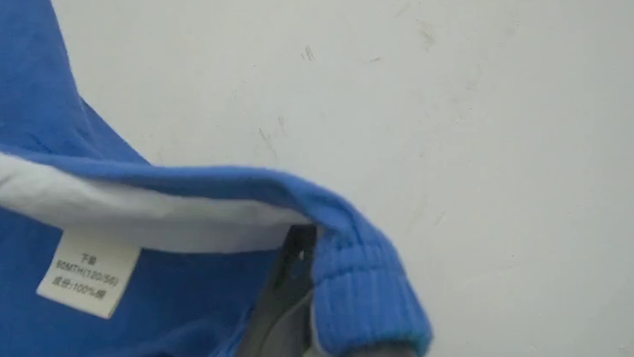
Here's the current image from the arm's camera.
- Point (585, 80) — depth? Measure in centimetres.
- 29.5 cm
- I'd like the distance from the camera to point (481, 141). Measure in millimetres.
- 327 mm
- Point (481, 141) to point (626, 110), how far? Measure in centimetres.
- 9.9 cm
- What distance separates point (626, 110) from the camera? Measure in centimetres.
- 28.7 cm
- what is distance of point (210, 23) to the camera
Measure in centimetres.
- 41.8 cm
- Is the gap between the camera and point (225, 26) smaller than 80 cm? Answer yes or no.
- yes
